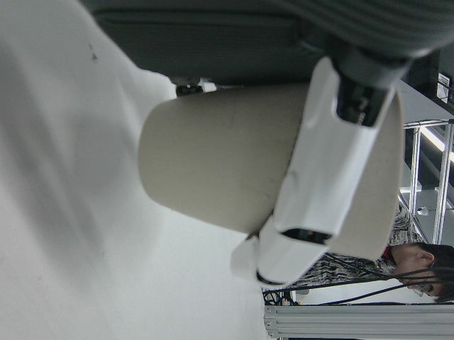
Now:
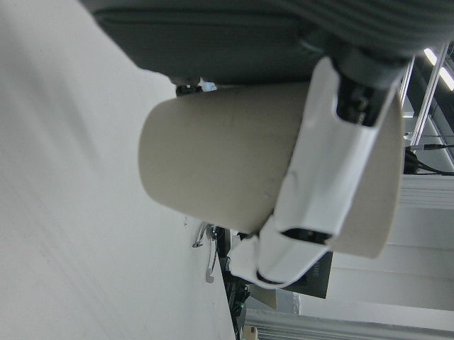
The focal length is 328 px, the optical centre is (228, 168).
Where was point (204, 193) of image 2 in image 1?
moved
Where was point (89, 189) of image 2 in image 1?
out of view
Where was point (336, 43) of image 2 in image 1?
on the gripper
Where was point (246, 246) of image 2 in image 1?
on the gripper
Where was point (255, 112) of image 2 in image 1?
moved
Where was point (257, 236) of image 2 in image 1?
on the gripper
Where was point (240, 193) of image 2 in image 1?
moved
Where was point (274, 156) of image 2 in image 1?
moved
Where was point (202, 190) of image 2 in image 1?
moved
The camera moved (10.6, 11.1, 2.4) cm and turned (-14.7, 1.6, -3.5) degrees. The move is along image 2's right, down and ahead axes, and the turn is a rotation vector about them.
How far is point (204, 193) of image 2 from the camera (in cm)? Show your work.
Match in image 1: it moved, so can't triangulate
Depth ≈ 11.8 cm
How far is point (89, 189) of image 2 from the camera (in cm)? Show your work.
Match in image 1: out of view, so can't triangulate
Depth ≈ 34.2 cm
